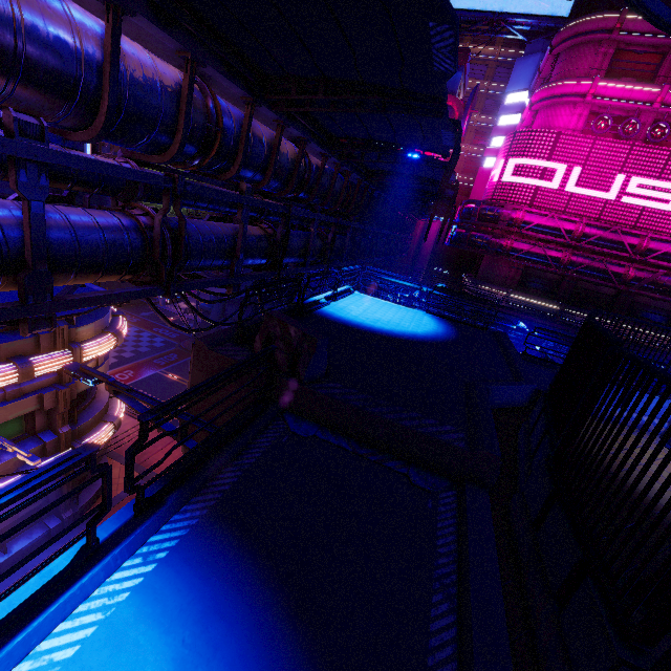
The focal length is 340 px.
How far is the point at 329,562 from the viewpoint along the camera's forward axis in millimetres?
3760

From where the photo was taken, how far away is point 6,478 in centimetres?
1246

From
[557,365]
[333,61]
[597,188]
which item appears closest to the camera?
[333,61]

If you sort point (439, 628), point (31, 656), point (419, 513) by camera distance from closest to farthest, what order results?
point (31, 656) < point (439, 628) < point (419, 513)

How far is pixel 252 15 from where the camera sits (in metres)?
5.29

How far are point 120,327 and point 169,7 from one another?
544 inches

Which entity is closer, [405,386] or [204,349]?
[204,349]

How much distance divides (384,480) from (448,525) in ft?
3.44

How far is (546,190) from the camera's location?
30875 mm

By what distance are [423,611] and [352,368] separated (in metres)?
4.40

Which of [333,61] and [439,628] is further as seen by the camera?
[333,61]

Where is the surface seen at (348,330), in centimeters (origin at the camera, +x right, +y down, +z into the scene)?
(38, -14, 973)

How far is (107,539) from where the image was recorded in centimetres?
330

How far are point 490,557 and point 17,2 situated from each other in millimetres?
8799

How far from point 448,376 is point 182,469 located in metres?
6.10

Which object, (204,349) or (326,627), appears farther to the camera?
(204,349)

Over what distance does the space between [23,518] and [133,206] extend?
1594 cm

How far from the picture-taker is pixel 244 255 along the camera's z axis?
10.1m

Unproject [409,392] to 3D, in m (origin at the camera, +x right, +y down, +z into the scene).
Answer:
(1.50, 1.16, 6.82)

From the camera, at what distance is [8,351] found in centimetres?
1134

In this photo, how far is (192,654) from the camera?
2754mm

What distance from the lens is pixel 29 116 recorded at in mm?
4301

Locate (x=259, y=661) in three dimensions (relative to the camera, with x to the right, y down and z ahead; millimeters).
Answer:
(-638, 2731, 2814)
